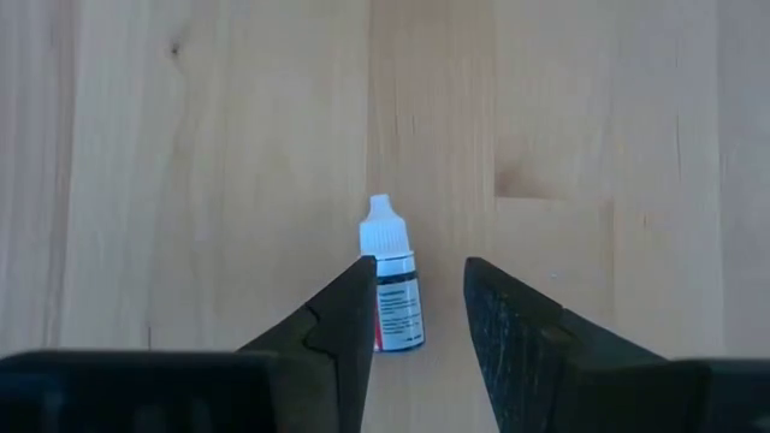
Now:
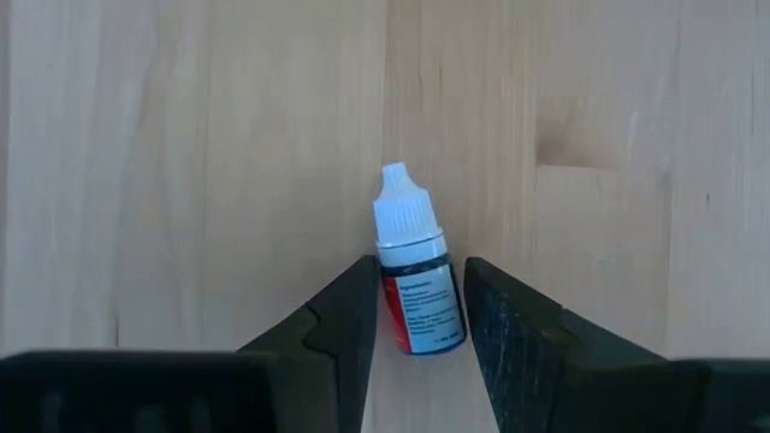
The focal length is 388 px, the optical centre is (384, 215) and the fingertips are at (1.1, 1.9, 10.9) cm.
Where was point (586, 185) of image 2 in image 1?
[538, 213]
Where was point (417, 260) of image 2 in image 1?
[393, 273]
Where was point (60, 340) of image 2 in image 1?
[104, 341]
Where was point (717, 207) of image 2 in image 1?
[655, 229]
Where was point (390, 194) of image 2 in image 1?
[374, 218]
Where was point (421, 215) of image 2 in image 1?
[397, 238]
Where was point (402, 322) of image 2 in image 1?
[378, 324]
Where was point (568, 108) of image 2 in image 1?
[521, 152]
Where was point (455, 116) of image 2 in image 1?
[426, 157]
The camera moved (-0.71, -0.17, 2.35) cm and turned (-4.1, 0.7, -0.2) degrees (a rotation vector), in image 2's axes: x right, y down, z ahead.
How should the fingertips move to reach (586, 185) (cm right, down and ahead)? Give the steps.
In image 1: (538, 213)
Lens distortion: small
Corrected for the turn = (538, 213) rotated by (4.1, -0.7, 0.2) degrees = (533, 186)
Disparity in x = 533 − 586 = -53 px
Pixels from centre = 533 − 384 = 149 px
Depth = (focal length × move right − pixels from centre × move ahead) ÷ disparity = (388 × (-0.71) − 149 × 2.35) ÷ (-53) = (-275.48 − 350.15) ÷ (-53) = -625.63 ÷ (-53) = 11.8 cm
Right of the camera = (x − centre x) × depth ÷ focal length = (586 − 384) × 11.8 ÷ 388 = 6.1 cm
Down from the camera = (y − centre y) × depth ÷ focal length = (185 − 215) × 11.8 ÷ 388 = -0.9 cm
Offset = (right, down, depth) − fingertips = (6.1, -0.9, 11.8) − (1.1, 1.9, 10.9) = (5.0, -2.8, 0.9) cm
Would the fingertips close on that exact spot? no
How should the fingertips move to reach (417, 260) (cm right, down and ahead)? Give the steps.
In image 1: (393, 273)
Lens distortion: small
Corrected for the turn = (393, 273) rotated by (4.1, -0.7, 0.2) degrees = (388, 245)
Disparity in x = 388 − 417 = -29 px
Pixels from centre = 388 − 384 = 4 px
Depth = (focal length × move right − pixels from centre × move ahead) ÷ disparity = (388 × (-0.71) − 4 × 2.35) ÷ (-29) = (-275.48 − 9.4) ÷ (-29) = -284.88 ÷ (-29) = 9.8 cm
Right of the camera = (x − centre x) × depth ÷ focal length = (417 − 384) × 9.8 ÷ 388 = 0.8 cm
Down from the camera = (y − centre y) × depth ÷ focal length = (260 − 215) × 9.8 ÷ 388 = 1.1 cm
Offset = (right, down, depth) − fingertips = (0.8, 1.1, 9.8) − (1.1, 1.9, 10.9) = (-0.3, -0.8, -1.1) cm
Would the fingertips close on that exact spot? maybe
